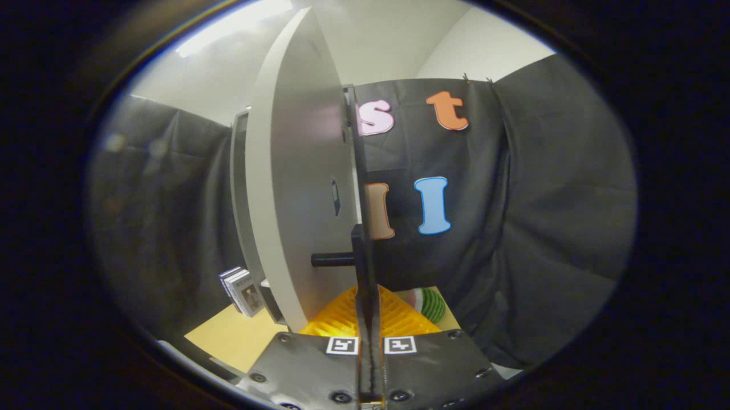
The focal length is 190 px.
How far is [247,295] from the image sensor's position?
25.03 inches

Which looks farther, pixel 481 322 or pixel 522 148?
pixel 481 322

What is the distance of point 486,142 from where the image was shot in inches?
29.54

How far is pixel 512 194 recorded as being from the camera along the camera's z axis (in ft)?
2.50

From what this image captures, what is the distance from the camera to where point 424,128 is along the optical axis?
0.81m

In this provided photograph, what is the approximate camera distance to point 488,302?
3.007 ft

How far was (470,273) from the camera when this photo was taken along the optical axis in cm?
91.6

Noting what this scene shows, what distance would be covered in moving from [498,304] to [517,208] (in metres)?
0.68

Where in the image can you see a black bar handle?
(333, 259)

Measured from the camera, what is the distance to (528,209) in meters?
0.66

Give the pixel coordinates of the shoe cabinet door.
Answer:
(296,188)

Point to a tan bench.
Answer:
(228,339)

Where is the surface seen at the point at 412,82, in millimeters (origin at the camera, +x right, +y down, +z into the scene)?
(226, -819, 763)

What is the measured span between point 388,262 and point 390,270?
0.197 ft

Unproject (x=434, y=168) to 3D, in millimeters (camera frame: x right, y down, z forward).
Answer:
(306, -239, 833)

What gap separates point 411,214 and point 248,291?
897 mm

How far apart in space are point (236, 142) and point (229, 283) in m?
0.64

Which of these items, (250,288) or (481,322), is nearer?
(250,288)

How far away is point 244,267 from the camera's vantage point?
0.91 metres

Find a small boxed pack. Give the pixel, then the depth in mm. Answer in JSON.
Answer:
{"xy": [242, 291], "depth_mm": 614}
